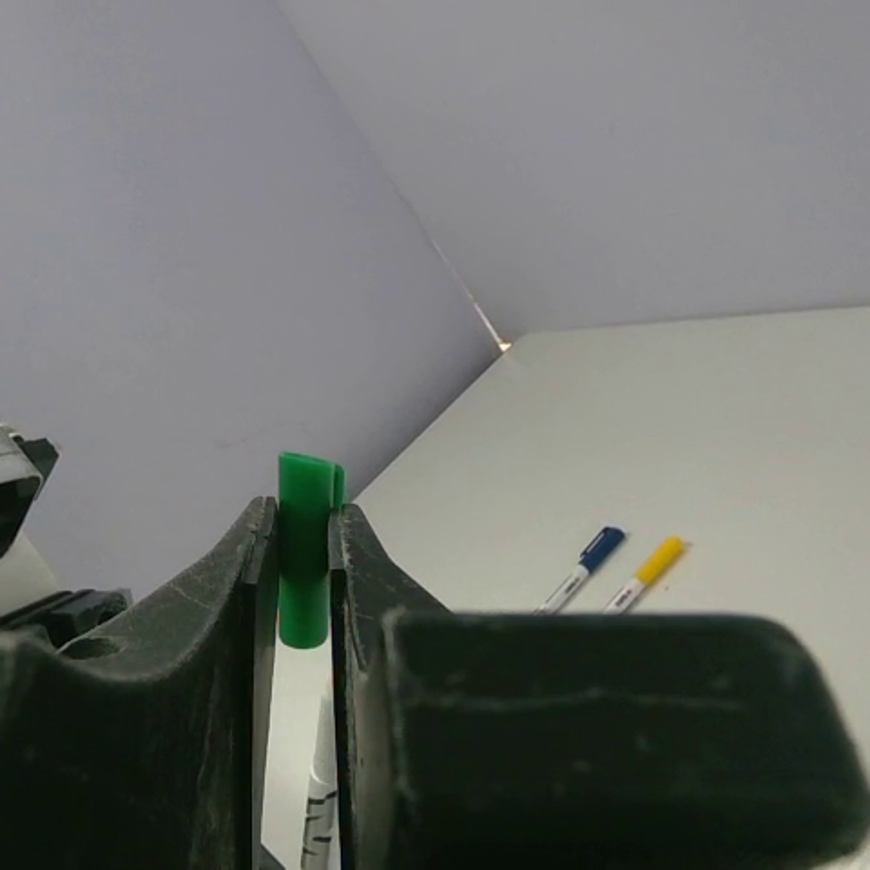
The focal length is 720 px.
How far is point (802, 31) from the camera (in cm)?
47.9
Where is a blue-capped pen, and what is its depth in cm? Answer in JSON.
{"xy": [606, 542], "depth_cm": 52.6}
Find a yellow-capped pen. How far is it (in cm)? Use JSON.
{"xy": [671, 548], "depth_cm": 48.3}
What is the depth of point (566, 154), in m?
0.692
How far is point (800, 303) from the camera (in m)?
0.620
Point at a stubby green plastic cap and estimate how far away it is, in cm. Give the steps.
Location: (312, 484)
Opposite edges: (311, 457), (311, 647)
Apparent span = 647 − 457 = 190 px
Real span ≈ 3.9 cm
Distance from the camera = focal length × real span ÷ apparent span = 720 × 3.9 ÷ 190 = 14.8 cm
